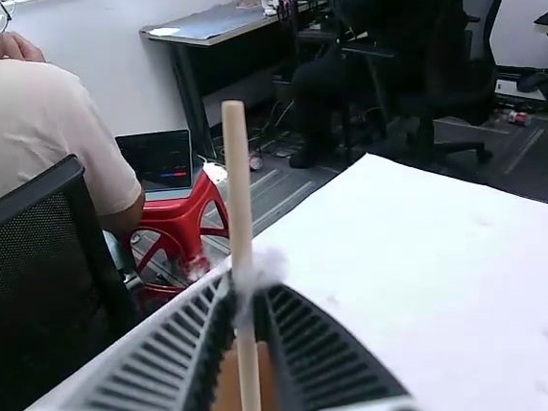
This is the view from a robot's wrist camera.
- the surface at x=191, y=250 depth from viewpoint: 4 ft
- the surface at x=192, y=253 depth (from camera): 4 ft
- 3D dist the surface at x=8, y=263 to the surface at x=494, y=164: 6 ft
- closer one (the surface at x=494, y=164, the surface at x=153, y=118): The surface at x=494, y=164
- depth of the surface at x=412, y=161: 6 ft
- the surface at x=254, y=81 depth (from camera): 7 ft
